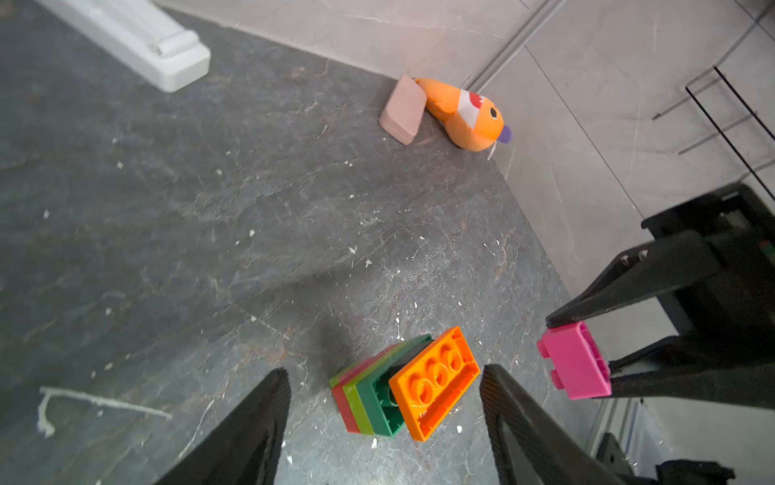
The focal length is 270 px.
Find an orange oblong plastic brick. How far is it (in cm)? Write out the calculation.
Position in the image: (437, 376)
Edges: (415, 358), (454, 404)
Apparent size = sqrt((454 - 415)**2 + (404 - 358)**2) = 60 px
Physical size ~ 3.4 cm
Depth = focal length * physical size / apparent size = 270 * 3.4 / 60 = 15.3 cm
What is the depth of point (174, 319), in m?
0.206
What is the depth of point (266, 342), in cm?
23.4
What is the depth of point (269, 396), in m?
0.079
